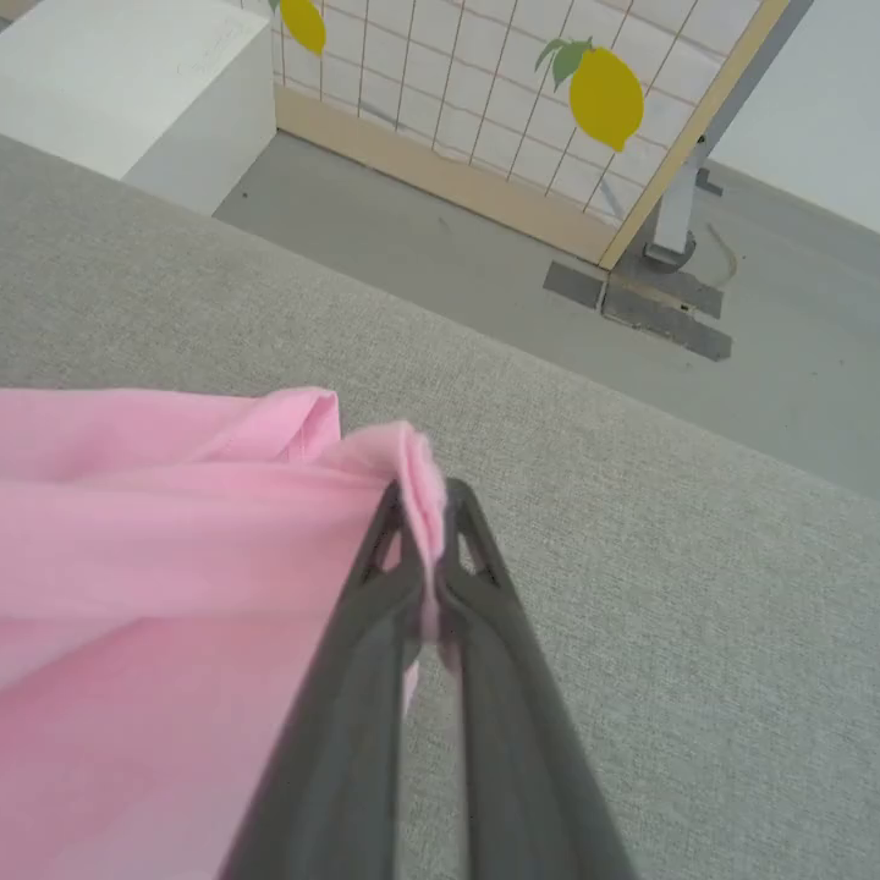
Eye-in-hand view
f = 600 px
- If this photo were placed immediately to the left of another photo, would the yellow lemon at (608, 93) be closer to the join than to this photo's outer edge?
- Yes.
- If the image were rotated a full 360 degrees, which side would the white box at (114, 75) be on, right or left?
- Left.
